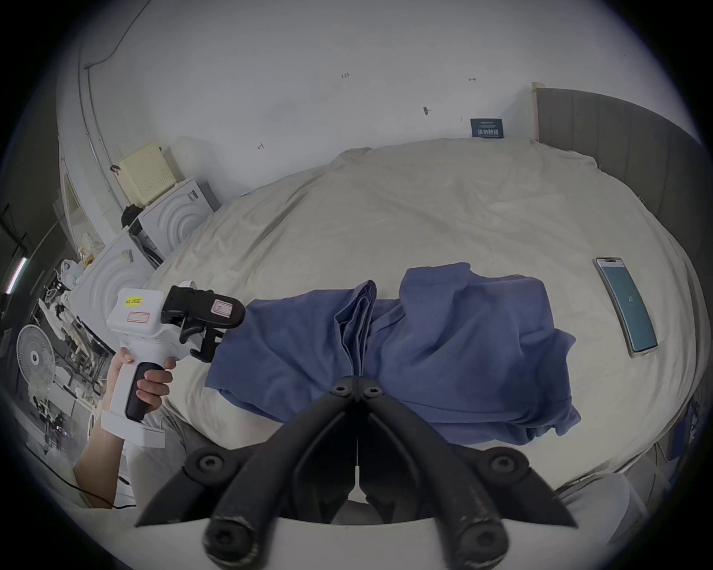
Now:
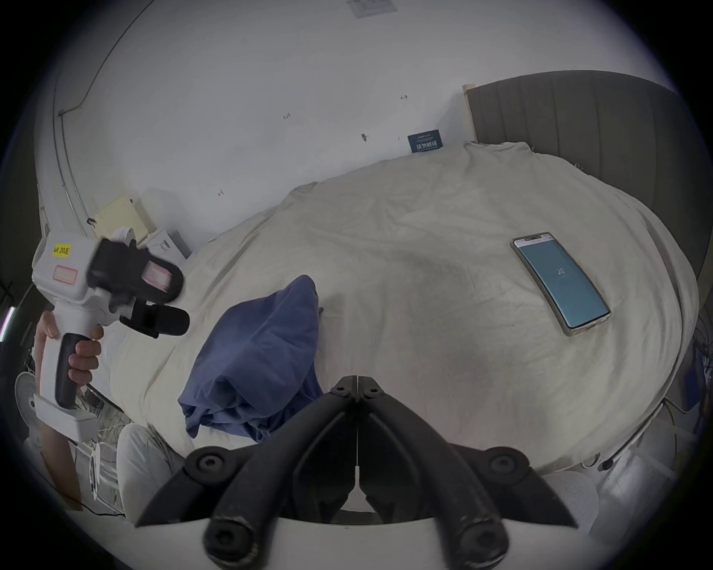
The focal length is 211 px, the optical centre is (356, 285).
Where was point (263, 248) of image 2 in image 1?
[318, 207]
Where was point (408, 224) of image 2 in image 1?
[499, 214]
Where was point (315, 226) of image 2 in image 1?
[384, 193]
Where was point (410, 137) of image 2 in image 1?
[472, 120]
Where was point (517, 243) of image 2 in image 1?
[599, 262]
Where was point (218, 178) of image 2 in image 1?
[260, 131]
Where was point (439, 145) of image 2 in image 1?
[501, 135]
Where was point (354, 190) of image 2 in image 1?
[421, 163]
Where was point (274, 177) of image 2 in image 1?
[323, 137]
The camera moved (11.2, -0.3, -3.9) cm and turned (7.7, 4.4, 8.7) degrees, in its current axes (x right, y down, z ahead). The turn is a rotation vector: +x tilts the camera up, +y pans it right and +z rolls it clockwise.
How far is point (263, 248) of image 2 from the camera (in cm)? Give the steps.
In image 1: (318, 207)
Lens distortion: too large to triangulate
Depth by eye ≈ 58.3 cm
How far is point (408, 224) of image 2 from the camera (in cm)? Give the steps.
In image 1: (499, 214)
Lens distortion: too large to triangulate
Depth by eye ≈ 37.8 cm
